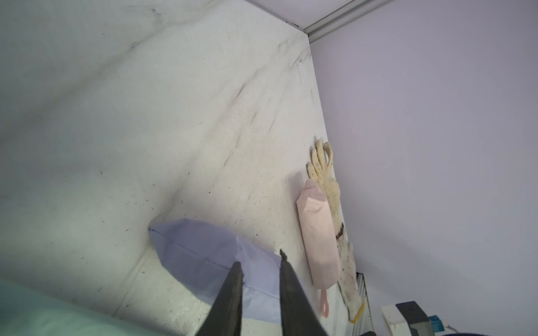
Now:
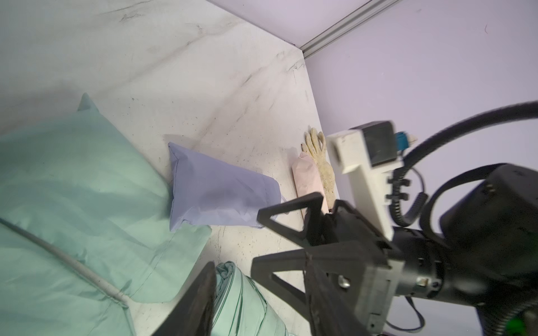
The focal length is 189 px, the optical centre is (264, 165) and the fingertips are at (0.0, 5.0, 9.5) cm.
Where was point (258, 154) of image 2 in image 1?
[256, 204]
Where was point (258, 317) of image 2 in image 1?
out of view
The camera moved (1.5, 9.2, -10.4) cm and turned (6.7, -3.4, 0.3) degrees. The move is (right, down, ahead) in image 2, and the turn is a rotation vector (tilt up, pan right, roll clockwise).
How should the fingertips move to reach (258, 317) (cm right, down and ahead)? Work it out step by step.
Match in image 1: out of view, so can't triangulate
Estimated depth ≈ 21.7 cm
Right of the camera ≈ -0.7 cm
Down from the camera ≈ 16.4 cm
Offset = (right, down, depth) − fingertips = (-0.7, 16.4, 21.7) − (0.0, 5.0, 9.5) = (-0.7, 11.4, 12.2) cm
Would closing now pinch that exact spot? no
